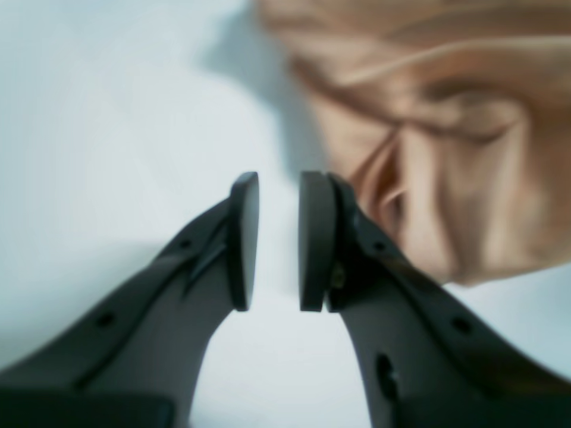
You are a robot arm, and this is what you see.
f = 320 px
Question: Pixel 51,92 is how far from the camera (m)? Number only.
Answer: 0.217

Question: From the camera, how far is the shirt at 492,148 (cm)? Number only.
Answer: 16.0

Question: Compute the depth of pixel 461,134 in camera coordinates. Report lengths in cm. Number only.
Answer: 16.4

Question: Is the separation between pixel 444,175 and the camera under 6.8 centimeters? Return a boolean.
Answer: False

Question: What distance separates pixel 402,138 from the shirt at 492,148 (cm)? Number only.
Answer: 4.3

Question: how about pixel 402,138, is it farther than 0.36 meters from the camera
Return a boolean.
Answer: False

